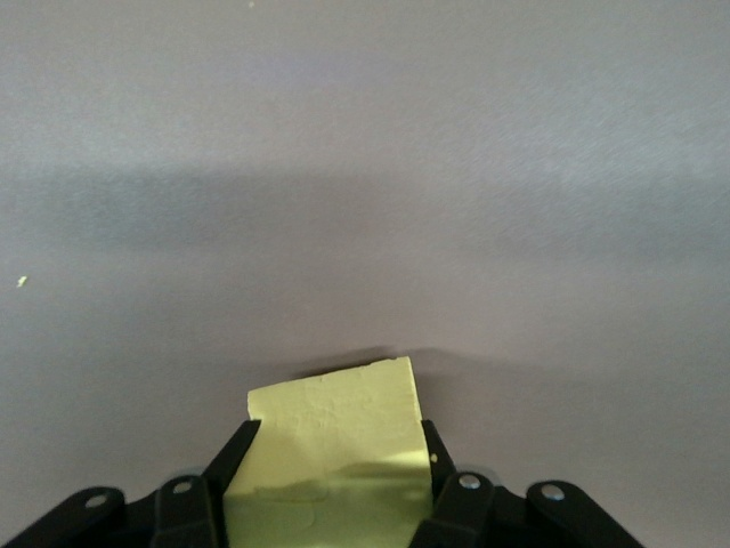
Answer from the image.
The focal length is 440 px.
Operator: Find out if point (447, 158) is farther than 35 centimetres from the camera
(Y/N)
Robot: N
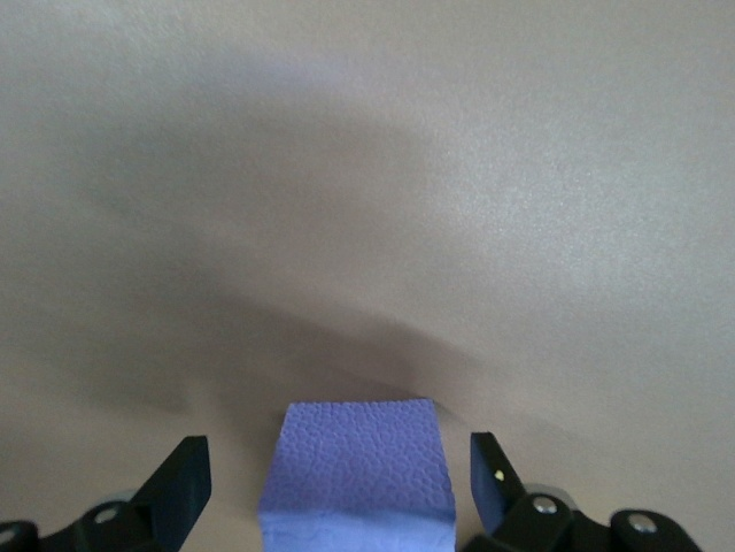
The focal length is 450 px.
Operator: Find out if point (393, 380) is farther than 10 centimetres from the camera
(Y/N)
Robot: Y
